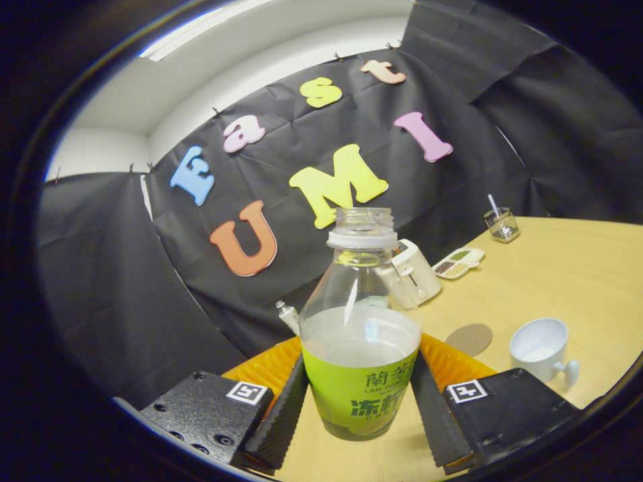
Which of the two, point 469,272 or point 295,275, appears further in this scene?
point 295,275

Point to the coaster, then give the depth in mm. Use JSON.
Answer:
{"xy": [470, 339], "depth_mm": 273}

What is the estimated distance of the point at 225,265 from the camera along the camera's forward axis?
35.04 inches

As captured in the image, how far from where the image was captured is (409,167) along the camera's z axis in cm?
78.6

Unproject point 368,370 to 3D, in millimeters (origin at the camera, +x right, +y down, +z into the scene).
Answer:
(17, 62, 74)

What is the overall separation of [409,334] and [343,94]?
1182mm

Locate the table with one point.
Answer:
(573, 268)

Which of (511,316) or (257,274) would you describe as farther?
(257,274)

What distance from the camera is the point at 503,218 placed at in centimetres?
51.5

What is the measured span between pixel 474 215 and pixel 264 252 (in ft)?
2.964

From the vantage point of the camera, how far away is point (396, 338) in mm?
77

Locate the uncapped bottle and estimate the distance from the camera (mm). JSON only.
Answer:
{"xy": [360, 336], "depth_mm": 78}

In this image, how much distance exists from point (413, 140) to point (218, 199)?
923mm

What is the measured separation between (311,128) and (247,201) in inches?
18.60

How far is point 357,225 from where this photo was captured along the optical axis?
0.283 feet

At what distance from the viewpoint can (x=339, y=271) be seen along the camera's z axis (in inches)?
3.58

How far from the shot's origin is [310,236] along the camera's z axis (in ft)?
2.822

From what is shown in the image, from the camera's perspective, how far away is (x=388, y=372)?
74mm

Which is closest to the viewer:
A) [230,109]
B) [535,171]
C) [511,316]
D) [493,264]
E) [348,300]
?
[348,300]

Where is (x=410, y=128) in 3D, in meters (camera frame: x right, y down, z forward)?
(0.367, -0.589, 0.790)
